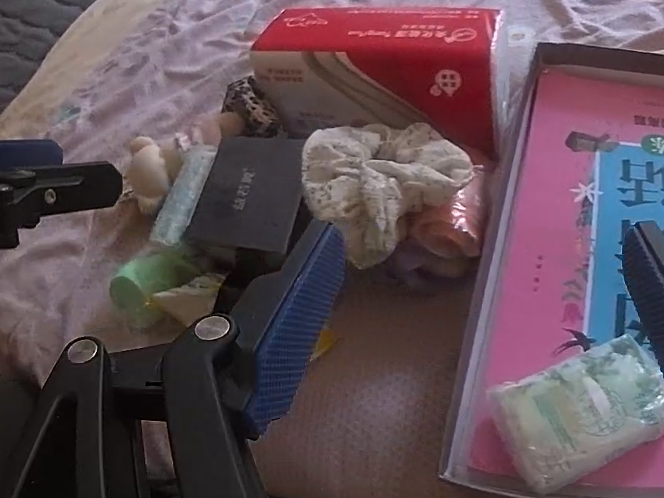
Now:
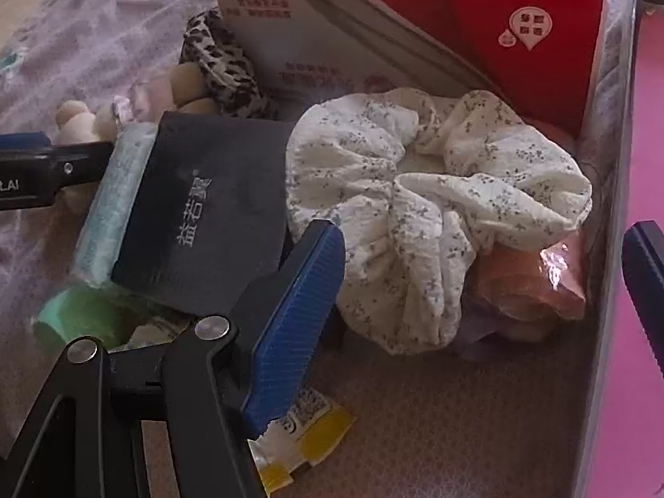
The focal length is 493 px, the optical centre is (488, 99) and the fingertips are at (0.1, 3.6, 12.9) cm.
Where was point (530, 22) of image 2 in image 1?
[448, 79]
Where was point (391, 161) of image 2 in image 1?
[362, 159]
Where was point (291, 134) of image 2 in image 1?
[304, 144]
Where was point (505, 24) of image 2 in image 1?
[433, 81]
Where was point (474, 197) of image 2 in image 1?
[404, 170]
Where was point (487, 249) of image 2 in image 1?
[417, 205]
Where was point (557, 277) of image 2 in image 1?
[458, 223]
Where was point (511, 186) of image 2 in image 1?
[427, 166]
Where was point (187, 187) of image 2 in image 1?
[239, 178]
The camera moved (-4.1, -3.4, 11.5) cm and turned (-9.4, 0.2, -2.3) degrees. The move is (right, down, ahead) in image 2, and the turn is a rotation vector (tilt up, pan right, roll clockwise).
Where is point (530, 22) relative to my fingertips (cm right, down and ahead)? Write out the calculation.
Same point in image 1: (448, 79)
Lens distortion: small
With the camera's turn undone = (448, 79) rotated by (9.4, -0.2, 2.3) degrees = (448, -5)
Disparity in x = 448 − 530 = -82 px
Pixels from centre = 448 − 488 = -40 px
Depth = (focal length × move right − pixels from centre × move ahead) / disparity = (493 × (-4.1) − (-40) × 11.5) / (-82) = (-2021.3 − (-460)) / (-82) = -1561.3 / (-82) = 19.0 cm
Right of the camera = (x − centre x) × depth / focal length = (530 − 488) × 19.0 / 493 = 1.6 cm
Down from the camera = (y − centre y) × depth / focal length = (22 − 99) × 19.0 / 493 = -3.0 cm
Offset = (right, down, depth) − fingertips = (1.6, -3.0, 19.0) − (0.1, 3.6, 12.9) = (1.5, -6.6, 6.1) cm
Is that point where the fingertips would close? no
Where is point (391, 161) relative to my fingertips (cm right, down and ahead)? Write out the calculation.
Same point in image 1: (362, 159)
Lens distortion: small
With the camera's turn undone = (362, 159) rotated by (9.4, -0.2, 2.3) degrees = (360, 73)
Disparity in y = 73 − 161 = -88 px
Pixels from centre = 73 − 99 = -26 px
Depth = (focal length × move down − pixels from centre × move ahead) / disparity = (493 × (-3.4) − (-26) × 11.5) / (-88) = (-1676.2 − (-299)) / (-88) = -1377.2 / (-88) = 15.7 cm
Right of the camera = (x − centre x) × depth / focal length = (391 − 488) × 15.7 / 493 = -3.1 cm
Down from the camera = (y − centre y) × depth / focal length = (161 − 99) × 15.7 / 493 = 2.0 cm
Offset = (right, down, depth) − fingertips = (-3.1, 2.0, 15.7) − (0.1, 3.6, 12.9) = (-3.2, -1.6, 2.8) cm
Is that point where the fingertips would close? no
